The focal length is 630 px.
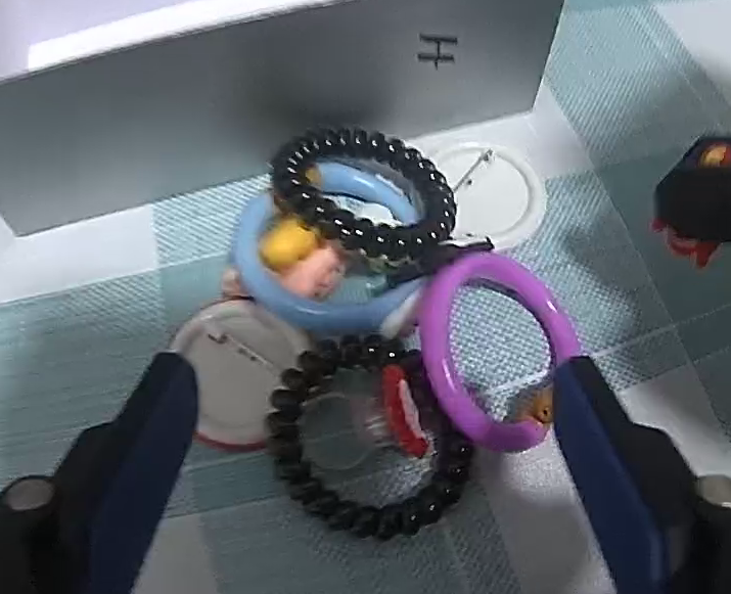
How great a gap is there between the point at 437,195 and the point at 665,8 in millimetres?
159

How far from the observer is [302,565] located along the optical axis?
0.474ft

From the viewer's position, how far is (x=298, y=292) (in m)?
0.157

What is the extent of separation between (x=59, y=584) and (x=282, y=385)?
9.8cm

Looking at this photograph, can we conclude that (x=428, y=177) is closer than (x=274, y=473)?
No

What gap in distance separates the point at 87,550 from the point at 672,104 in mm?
230

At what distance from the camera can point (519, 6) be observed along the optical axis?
6.28 inches

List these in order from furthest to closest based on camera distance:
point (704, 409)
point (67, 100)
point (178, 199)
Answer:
point (178, 199), point (704, 409), point (67, 100)

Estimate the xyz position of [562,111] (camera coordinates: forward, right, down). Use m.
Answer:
(0.207, 0.070, -0.064)

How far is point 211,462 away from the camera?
0.510 ft

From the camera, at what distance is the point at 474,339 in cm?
17.1

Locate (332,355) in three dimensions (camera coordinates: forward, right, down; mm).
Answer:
(156, -8, 15)

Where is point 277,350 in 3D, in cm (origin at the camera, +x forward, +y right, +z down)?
(16.6, -2.3, 1.4)

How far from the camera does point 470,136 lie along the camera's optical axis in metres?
0.201

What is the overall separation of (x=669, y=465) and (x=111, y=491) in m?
0.076

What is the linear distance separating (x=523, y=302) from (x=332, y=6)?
0.093m

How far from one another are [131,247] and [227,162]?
0.039 meters

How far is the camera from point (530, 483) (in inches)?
6.05

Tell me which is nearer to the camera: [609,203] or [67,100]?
[67,100]

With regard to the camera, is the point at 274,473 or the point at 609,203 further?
the point at 609,203

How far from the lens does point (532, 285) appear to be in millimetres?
165

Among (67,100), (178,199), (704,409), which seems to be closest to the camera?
(67,100)

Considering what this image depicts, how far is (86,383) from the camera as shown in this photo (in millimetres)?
162
